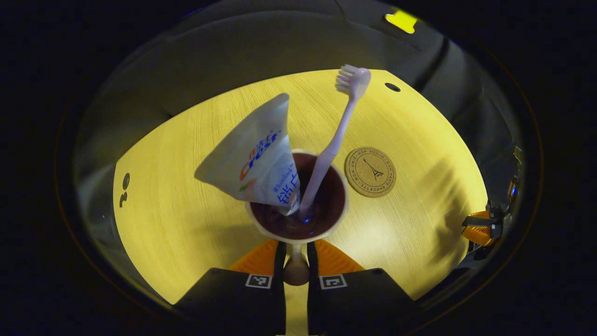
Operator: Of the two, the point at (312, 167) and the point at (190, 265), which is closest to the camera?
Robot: The point at (312, 167).
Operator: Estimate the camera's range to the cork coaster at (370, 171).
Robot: ~222 millimetres.
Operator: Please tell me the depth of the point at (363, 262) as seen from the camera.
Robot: ~169 millimetres.
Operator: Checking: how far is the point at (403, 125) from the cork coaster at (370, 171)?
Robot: ~183 millimetres.
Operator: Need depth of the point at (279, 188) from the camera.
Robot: ~89 millimetres.
